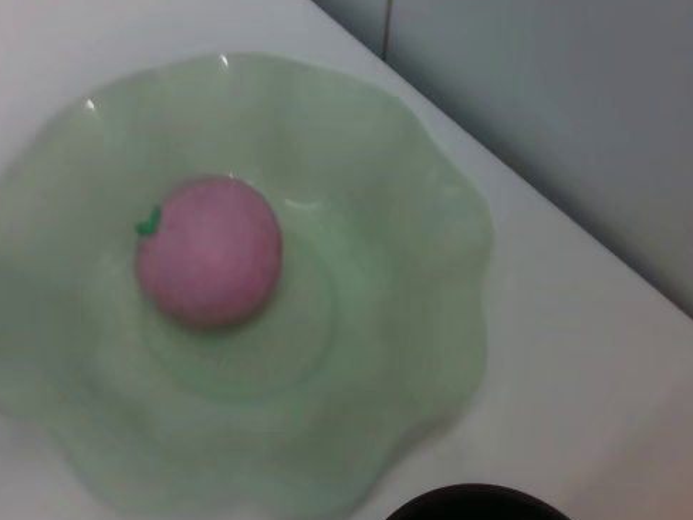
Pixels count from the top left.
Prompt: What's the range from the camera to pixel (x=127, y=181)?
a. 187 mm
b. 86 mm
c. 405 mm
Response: c. 405 mm

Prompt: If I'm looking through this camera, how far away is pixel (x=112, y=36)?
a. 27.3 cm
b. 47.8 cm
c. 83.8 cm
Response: b. 47.8 cm

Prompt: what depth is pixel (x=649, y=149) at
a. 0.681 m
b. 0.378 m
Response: b. 0.378 m

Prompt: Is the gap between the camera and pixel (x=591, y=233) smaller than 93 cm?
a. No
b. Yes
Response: b. Yes

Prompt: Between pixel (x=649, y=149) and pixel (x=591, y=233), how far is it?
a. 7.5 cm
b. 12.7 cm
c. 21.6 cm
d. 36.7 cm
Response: a. 7.5 cm

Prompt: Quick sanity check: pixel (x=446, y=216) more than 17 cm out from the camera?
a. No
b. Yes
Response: b. Yes

